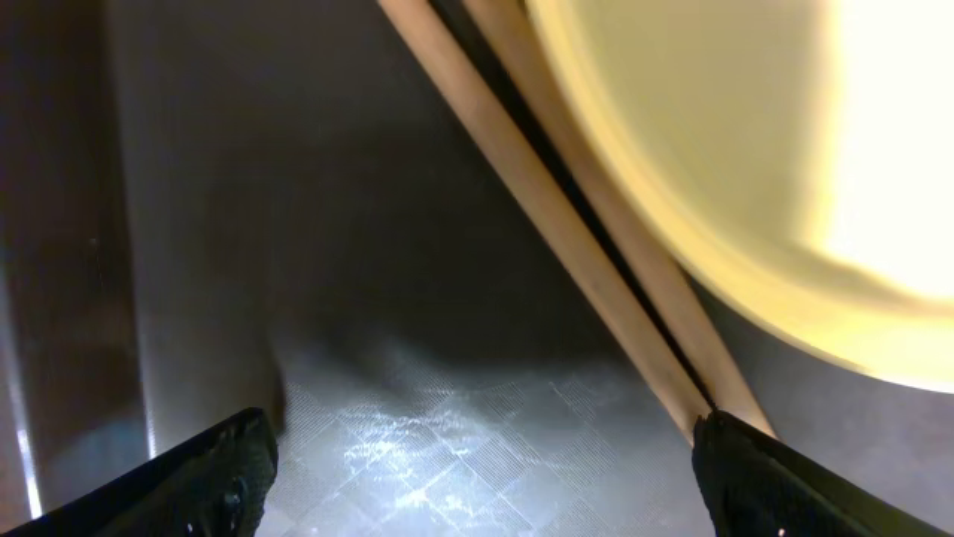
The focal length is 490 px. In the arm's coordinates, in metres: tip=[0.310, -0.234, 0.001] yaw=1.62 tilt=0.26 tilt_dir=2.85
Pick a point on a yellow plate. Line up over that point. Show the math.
Yellow plate: pixel (763, 106)
Going straight down, the gripper lands at: (472, 417)
Offset right in the image ≈ 0.055 m
Offset up in the image ≈ 0.064 m
Image right, in the arm's axes = (cos(yaw), sin(yaw)) = (cos(1.62), sin(1.62)) = (-0.049, 0.999)
Image up, in the arm's axes = (-sin(yaw), cos(yaw)) = (-0.999, -0.049)
Move = offset right * image right + offset up * image up = 0.055 * (-0.049, 0.999) + 0.064 * (-0.999, -0.049) = (-0.067, 0.052) m
New position = tip + move = (0.310, -0.234) + (-0.067, 0.052) = (0.243, -0.182) m
Length of the move = sqrt((-0.067)^2 + 0.052^2) = 0.085 m
Already lined up (within 0.02 m)? 0.085 >= 0.02, so no
